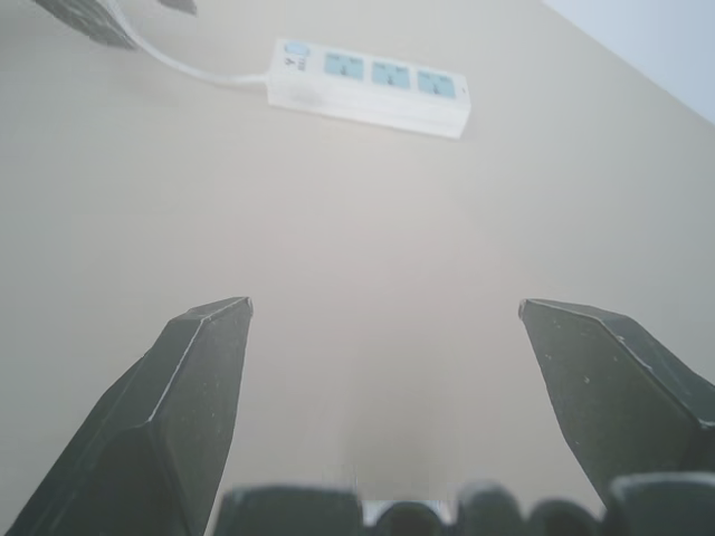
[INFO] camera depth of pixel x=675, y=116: 0.54 meters
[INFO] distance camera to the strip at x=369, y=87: 0.38 meters
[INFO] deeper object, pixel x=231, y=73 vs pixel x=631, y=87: pixel x=631, y=87
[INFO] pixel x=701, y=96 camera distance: 0.51 meters
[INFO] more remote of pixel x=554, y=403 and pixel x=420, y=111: pixel x=420, y=111
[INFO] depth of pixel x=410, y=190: 0.38 meters
